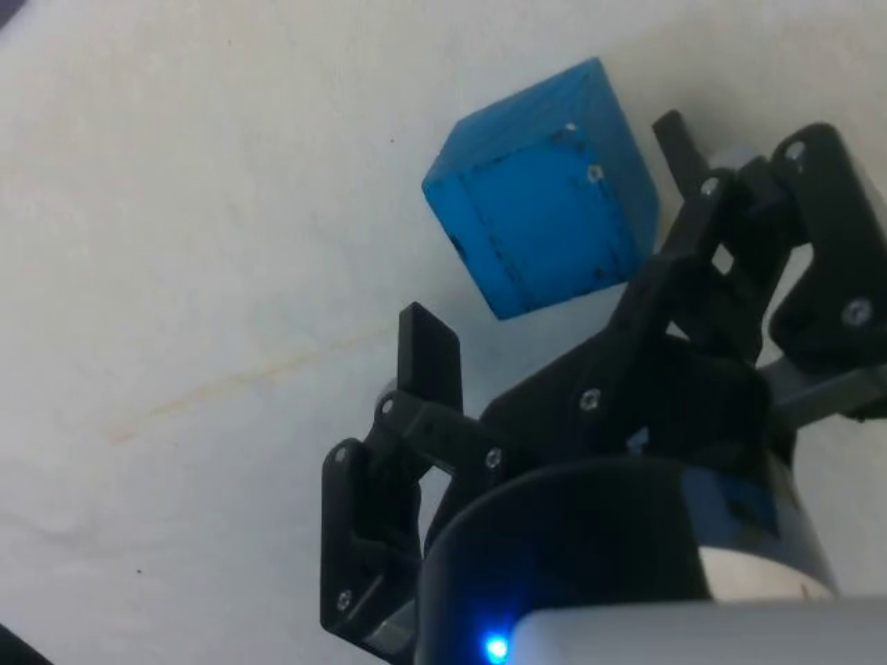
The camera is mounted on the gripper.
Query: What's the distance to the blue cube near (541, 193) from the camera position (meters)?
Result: ~0.225 meters
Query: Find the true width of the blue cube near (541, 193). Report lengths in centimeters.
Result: ~6.5 centimeters
